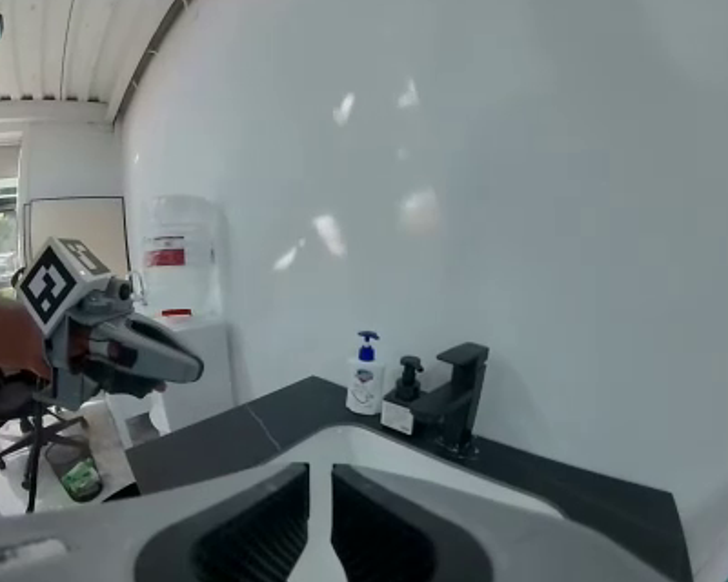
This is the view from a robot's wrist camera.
**Tell me how far it is between the blue cap located at (x=368, y=351) and the small black pump bottle located at (x=404, y=395). Answer in meters. No need to be exact.**
0.11 meters

**Next: the small black pump bottle located at (x=404, y=395) or pixel (x=568, y=259), which is closer to the camera?**
That would be pixel (x=568, y=259).

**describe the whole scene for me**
A black countertop with a white sink sits against a glossy pale wall, with a black faucet and two pump bottles along the back edge. On the left, another gripper with a black-and-white marker cube on it is held up in view. Behind it are a white cabinet-like unit, an office chair base and a small bin with something green inside.

**What distance separates the blue cap located at (x=368, y=351) from the camera (meters)? No need to be exact.**
Maybe 0.52 meters.

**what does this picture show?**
A gripper's view of a sink area with a black faucet and two pump bottles, with a second marker-tagged gripper off to the left.

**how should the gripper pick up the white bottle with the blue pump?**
Grip it around the white body and keep it upright, without pressing down on the pump.

**Are the camera and pixel (x=426, y=453) less than 0.9 meters apart? Return a boolean.**
True

